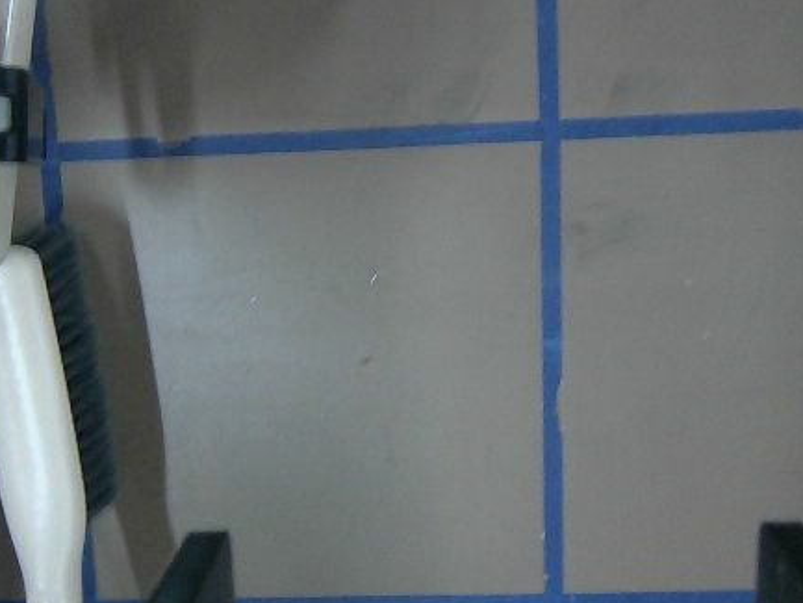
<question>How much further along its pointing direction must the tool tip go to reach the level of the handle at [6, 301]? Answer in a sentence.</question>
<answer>Only counting the approach direction, the handle at [6, 301] is forward of the fingertip plane by 8.4 inches.</answer>
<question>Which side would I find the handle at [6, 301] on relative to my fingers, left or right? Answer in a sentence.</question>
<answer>With the gripper as reference, the handle at [6, 301] sits to the left.</answer>
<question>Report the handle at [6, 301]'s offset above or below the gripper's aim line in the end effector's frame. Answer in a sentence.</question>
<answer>Relative to where the jaws point in the wrist view, the handle at [6, 301] is 0.3 inches up.</answer>
